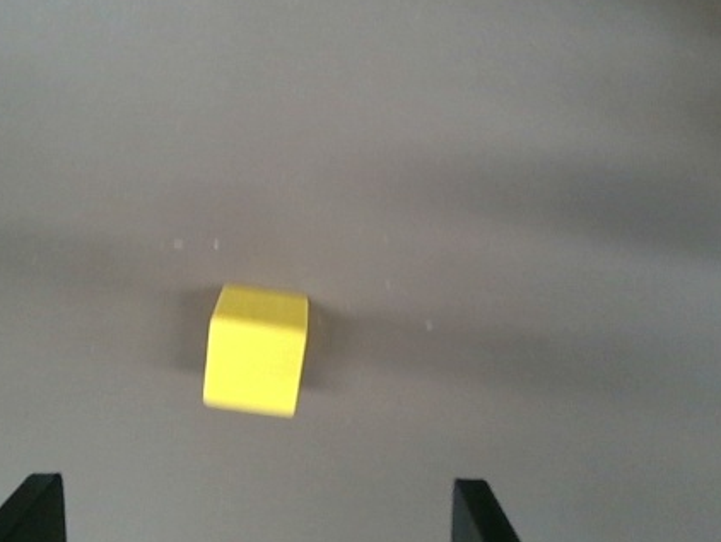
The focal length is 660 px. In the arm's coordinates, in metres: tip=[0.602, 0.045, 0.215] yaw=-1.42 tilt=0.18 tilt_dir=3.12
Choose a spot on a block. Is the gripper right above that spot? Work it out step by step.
Block: pixel (257, 349)
Where the gripper would land: (297, 245)
Error right in the image: about -0.021 m
Error up in the image: about -0.042 m
Image right, in the arm's axes = (cos(yaw), sin(yaw)) = (cos(-1.42), sin(-1.42)) = (0.150, -0.989)
Image up, in the arm's axes = (-sin(yaw), cos(yaw)) = (0.989, 0.150)
Move = error right * image right + error up * image up = -0.021 * (0.150, -0.989) + (-0.042) * (0.989, 0.150) = (-0.045, 0.014) m
Goal = tip + move = (0.602, 0.045) + (-0.045, 0.014) = (0.557, 0.059) m
Length of the move = sqrt((-0.045)^2 + 0.014^2) = 0.047 m
Lined up (within 0.02 m)? 0.047 >= 0.02, so no
